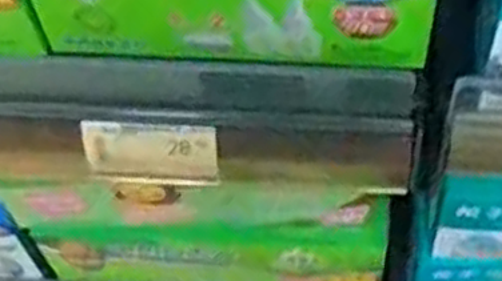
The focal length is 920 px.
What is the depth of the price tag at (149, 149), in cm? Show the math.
Edges: (83, 150), (218, 156)
Physical size ≈ 6.7 cm
Size in pixels = √((218 − 83)² + (156 − 150)²) = 135 px
Distance from the camera = focal length × physical size / size in pixels = 920 × 6.7 / 135 = 45.7 cm
